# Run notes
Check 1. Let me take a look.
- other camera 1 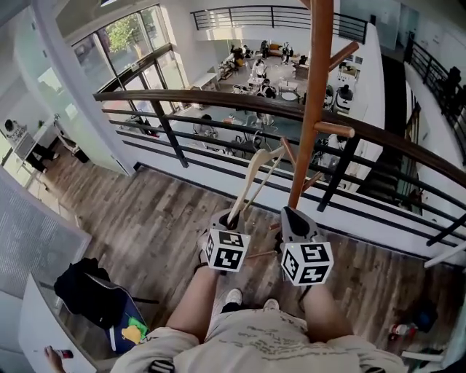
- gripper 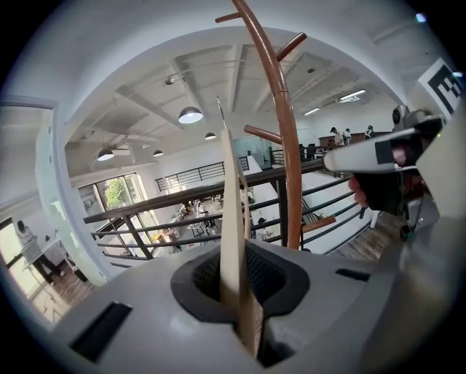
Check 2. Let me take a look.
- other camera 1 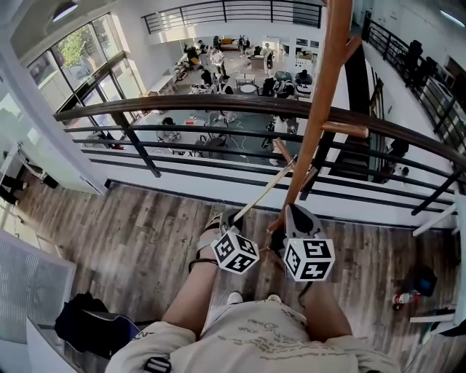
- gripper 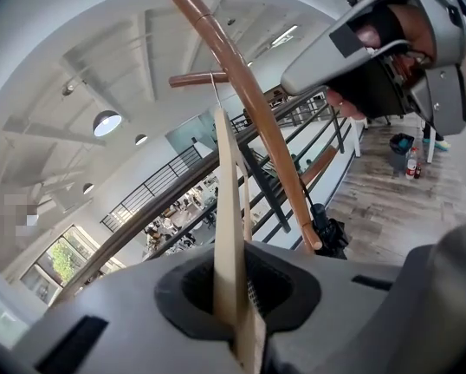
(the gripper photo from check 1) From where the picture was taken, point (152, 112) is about nine feet away.
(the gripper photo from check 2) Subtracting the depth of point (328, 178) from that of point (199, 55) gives six feet.
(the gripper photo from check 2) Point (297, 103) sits three feet from the camera.
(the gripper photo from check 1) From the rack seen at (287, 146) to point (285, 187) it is two feet.
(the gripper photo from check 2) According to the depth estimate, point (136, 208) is seventeen feet from the camera.
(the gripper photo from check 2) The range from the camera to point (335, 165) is four feet.
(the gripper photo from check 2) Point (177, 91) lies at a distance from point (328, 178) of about twenty-one feet.
